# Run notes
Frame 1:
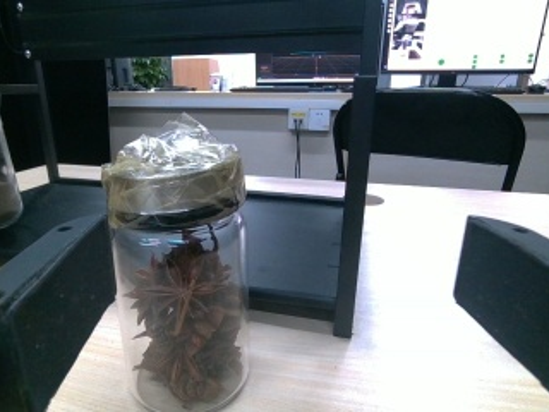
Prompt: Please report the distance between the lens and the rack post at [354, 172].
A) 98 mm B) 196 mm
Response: B) 196 mm

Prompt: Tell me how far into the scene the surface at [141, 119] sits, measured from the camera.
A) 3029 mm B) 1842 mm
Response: B) 1842 mm

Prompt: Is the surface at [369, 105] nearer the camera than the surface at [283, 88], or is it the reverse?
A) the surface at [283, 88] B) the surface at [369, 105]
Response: B) the surface at [369, 105]

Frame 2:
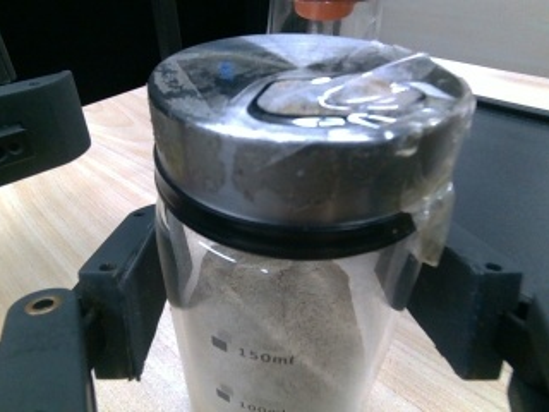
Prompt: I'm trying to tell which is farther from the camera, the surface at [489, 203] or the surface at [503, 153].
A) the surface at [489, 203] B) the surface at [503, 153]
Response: B) the surface at [503, 153]

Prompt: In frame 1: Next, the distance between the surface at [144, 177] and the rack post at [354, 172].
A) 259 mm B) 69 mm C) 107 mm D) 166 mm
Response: C) 107 mm

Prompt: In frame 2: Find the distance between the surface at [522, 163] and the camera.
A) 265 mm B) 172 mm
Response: A) 265 mm

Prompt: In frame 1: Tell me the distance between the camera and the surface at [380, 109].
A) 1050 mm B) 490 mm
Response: A) 1050 mm

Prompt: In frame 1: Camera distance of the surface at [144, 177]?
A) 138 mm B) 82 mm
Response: A) 138 mm

